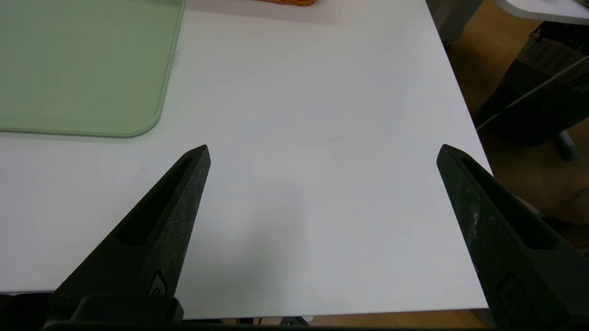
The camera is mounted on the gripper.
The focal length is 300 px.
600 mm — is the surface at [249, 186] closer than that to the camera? yep
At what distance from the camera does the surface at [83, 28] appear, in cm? 36.2 cm from the camera.
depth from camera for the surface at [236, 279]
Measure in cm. The surface at [236, 279] sits about 26.0 cm away.
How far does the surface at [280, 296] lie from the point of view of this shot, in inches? The surface at [280, 296] sits about 10.2 in away.
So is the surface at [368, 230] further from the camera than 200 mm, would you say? yep
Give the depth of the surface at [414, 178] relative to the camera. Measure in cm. 34.1 cm from the camera.
